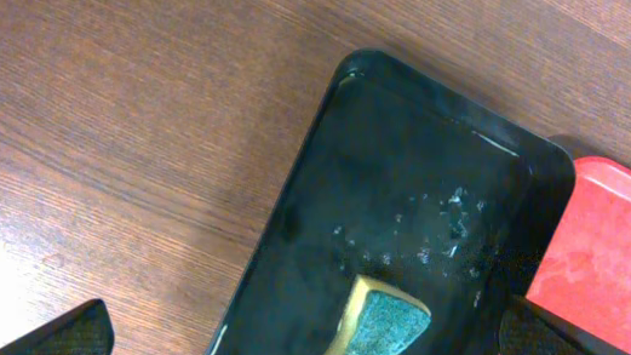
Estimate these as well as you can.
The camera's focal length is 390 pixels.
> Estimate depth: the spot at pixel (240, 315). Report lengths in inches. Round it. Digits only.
11
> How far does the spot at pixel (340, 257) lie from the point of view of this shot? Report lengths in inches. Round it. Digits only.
11
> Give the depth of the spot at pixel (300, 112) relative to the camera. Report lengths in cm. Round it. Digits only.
29
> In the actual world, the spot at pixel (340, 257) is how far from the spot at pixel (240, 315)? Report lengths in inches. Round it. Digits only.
3
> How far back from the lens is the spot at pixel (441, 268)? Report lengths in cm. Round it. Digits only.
30
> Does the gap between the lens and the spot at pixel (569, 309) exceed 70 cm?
No.
